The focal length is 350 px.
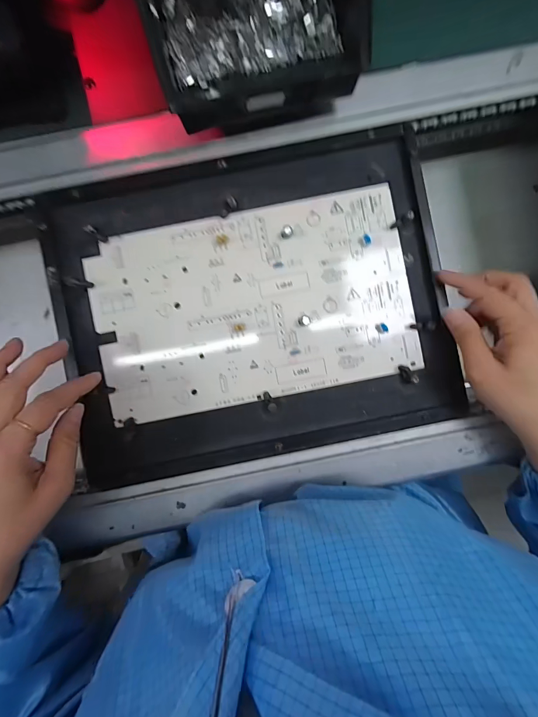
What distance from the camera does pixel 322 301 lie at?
1.062 ft

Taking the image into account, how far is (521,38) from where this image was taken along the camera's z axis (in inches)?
11.92

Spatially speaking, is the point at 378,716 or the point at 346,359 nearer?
the point at 378,716

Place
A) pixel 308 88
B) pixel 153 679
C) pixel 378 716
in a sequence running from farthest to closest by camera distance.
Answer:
pixel 308 88 → pixel 153 679 → pixel 378 716

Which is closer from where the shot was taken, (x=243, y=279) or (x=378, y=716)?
(x=378, y=716)

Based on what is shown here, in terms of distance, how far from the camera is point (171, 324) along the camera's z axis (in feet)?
1.069

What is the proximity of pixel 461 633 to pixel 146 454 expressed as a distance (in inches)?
10.15

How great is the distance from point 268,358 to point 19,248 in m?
0.354

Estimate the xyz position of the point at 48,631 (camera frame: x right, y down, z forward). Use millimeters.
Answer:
(-169, 209, 282)

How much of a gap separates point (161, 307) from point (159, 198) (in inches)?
3.92

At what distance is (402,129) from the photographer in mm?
303

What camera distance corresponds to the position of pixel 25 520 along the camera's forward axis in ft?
0.777

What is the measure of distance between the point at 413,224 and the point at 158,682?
0.368m

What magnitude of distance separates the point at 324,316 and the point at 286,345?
4.5 centimetres

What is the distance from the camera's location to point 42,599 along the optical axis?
9.93 inches

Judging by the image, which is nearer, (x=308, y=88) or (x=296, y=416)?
(x=308, y=88)

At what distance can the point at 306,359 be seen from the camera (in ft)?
1.074

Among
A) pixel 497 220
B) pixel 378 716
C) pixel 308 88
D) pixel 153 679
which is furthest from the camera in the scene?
pixel 497 220

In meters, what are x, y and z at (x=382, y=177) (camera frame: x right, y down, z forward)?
(0.107, -0.170, 0.315)

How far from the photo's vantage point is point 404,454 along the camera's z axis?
1.070 feet

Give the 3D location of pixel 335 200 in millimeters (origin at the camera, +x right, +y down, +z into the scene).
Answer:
(62, -149, 317)

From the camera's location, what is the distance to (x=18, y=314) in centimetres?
43.5

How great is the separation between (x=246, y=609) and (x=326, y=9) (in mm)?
416
